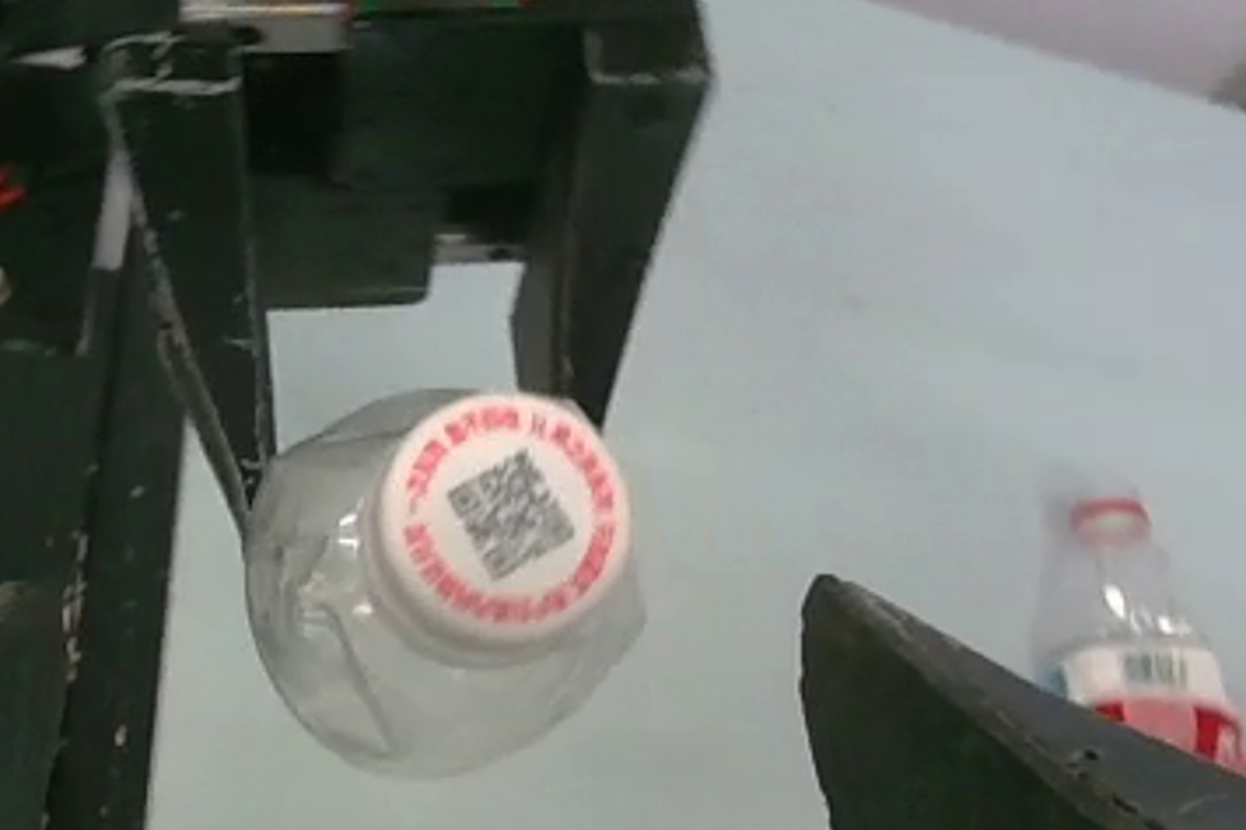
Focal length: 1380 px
Could a parallel gripper set to 0.062 m close around the white cap?
Yep

Range to the white cap?
Approx. 0.150 m

